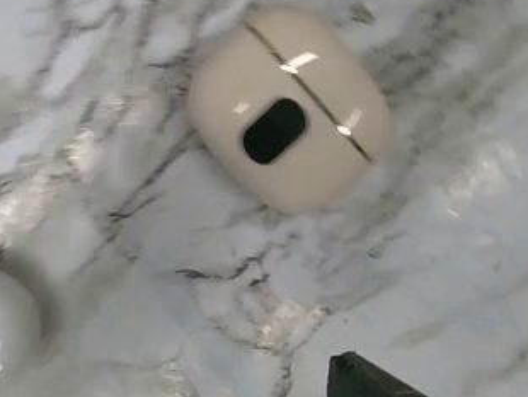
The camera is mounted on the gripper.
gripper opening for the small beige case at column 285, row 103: 2.0in
